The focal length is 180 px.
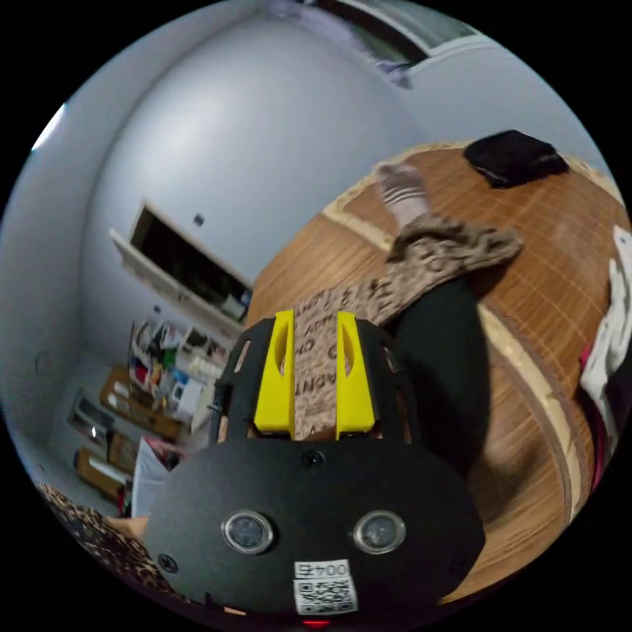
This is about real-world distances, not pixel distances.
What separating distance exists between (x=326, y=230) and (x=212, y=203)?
1.610m

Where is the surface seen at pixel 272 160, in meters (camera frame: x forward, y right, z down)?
(1.464, -0.467, -1.684)

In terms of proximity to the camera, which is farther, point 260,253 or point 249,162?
point 260,253

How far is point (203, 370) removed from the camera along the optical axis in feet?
9.042

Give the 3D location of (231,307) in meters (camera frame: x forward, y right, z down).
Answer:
(3.919, -1.941, -0.302)

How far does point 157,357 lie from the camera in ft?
8.229

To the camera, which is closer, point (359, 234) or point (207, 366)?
point (359, 234)

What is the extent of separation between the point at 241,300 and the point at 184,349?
1853 mm

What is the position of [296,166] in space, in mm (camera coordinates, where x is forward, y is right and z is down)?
(1535, -212, -1620)

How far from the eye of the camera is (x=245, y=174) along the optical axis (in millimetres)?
1541

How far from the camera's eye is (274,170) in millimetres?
1548

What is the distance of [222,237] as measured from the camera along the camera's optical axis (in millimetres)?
2036

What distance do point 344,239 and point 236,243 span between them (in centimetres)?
178.1

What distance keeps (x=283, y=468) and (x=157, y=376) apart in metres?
3.691

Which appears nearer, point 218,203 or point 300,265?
point 300,265

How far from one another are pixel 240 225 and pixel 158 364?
276.5 centimetres

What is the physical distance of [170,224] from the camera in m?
1.764

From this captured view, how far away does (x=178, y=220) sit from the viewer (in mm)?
1759

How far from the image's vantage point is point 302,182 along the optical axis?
65.46 inches

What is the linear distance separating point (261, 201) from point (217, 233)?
0.705 metres

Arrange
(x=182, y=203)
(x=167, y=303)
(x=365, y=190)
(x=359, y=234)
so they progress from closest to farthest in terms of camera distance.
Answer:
(x=359, y=234), (x=365, y=190), (x=182, y=203), (x=167, y=303)

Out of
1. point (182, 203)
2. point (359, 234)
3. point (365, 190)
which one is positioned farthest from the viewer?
point (182, 203)

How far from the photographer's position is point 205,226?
6.205 ft
